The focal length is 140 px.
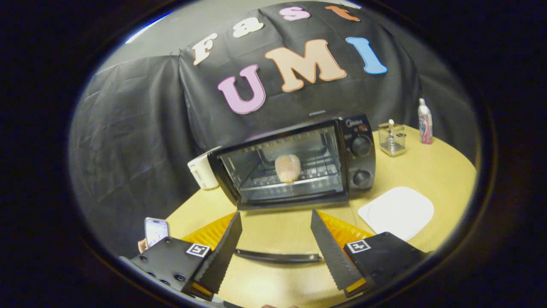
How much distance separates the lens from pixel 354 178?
24.8 centimetres

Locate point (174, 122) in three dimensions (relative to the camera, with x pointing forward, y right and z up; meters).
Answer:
(0.723, -0.682, 0.283)

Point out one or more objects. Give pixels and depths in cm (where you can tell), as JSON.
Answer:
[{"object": "wire holder", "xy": [392, 139]}, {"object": "black handle", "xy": [277, 257], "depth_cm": 17.5}, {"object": "round wooden table", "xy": [436, 171]}, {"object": "black toaster oven", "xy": [359, 147], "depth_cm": 20.9}, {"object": "white plate", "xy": [397, 211]}, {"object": "phone", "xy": [156, 231]}]

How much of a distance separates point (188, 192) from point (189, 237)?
34.63 inches

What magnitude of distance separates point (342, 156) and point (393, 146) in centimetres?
29.7

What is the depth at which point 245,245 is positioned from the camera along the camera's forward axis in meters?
0.232

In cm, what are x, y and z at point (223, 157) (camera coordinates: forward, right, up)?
(30.0, -12.1, 0.6)

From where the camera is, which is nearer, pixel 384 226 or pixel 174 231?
pixel 384 226

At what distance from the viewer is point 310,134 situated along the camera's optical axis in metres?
0.234

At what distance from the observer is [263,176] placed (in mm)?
410

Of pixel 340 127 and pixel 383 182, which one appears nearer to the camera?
pixel 340 127

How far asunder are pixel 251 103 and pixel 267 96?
104mm

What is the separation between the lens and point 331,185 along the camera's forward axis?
0.296 metres

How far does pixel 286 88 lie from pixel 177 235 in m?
0.847

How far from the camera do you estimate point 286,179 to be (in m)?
0.295

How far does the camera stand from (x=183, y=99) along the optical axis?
0.759 m

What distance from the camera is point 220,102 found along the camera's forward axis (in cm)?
75.6

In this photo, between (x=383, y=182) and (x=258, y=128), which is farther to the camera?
(x=258, y=128)
